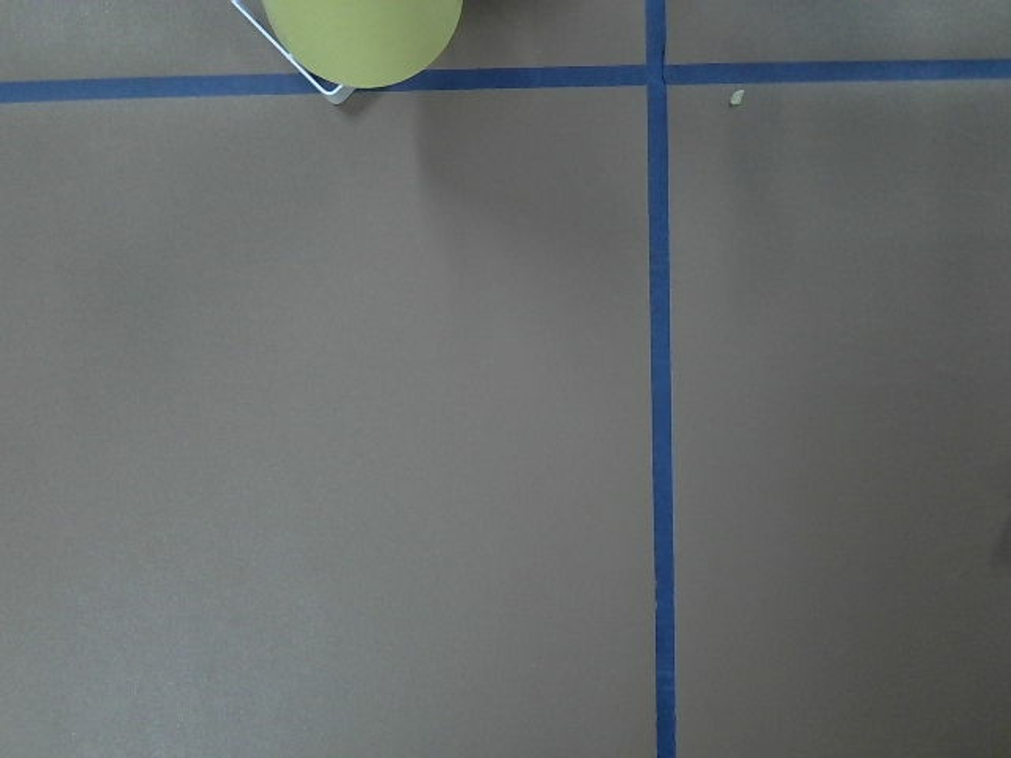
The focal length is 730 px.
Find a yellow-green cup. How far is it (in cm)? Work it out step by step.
Pixel: (359, 43)
Edges: (285, 44), (446, 44)
Span in pixels = 446 - 285 = 161 px
Actual span ~ 5.9 cm
Distance from the camera = focal length * actual span / span in pixels = 730 * 5.9 / 161 = 26.8 cm
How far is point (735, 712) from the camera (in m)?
0.38
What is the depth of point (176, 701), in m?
0.38
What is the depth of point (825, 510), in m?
0.38
